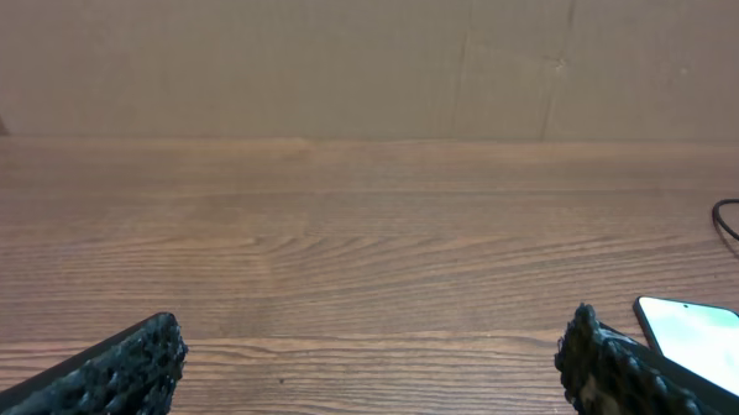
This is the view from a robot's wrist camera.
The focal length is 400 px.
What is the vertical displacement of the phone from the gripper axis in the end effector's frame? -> 6.2 in down
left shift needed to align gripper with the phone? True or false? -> false
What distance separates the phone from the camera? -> 11.9 in
